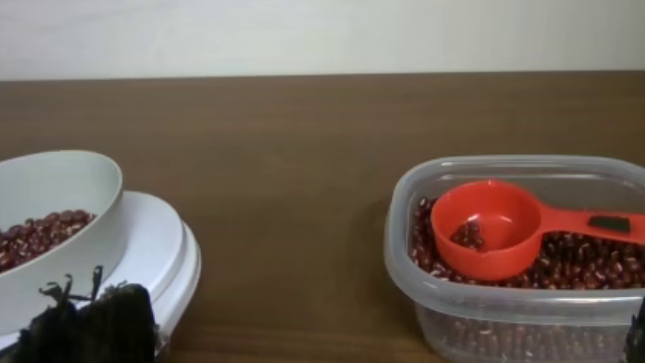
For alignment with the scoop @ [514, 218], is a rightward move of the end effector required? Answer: yes
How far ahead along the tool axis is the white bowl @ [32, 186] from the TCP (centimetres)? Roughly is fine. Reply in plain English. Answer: The axial distance from the jaws to the white bowl @ [32, 186] is 20 centimetres.
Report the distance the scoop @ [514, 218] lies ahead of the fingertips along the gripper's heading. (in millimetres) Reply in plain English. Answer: The remaining forward travel before the fingers are even with the scoop @ [514, 218] is 167 millimetres.
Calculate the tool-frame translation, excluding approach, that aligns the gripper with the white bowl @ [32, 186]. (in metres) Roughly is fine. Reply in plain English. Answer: To center the white bowl @ [32, 186] on the tool axis, the gripper moves 0.24 metres to the left and 0.09 metres down.
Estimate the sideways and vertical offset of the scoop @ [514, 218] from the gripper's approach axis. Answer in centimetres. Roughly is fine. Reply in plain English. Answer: To line the gripper up with the scoop @ [514, 218] in its own frame, it should move 6 centimetres to the right and 9 centimetres down.
